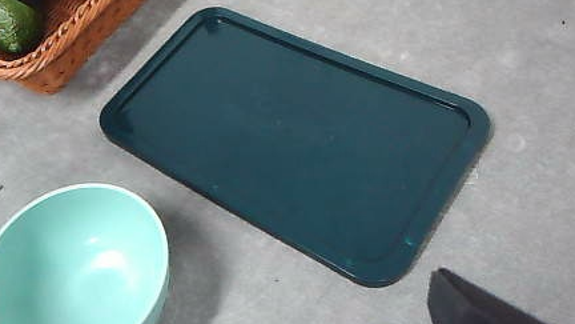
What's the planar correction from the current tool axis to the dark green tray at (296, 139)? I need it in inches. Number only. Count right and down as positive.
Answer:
(+2.6, +3.4)
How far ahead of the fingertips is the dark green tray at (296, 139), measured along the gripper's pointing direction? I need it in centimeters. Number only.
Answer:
31.4
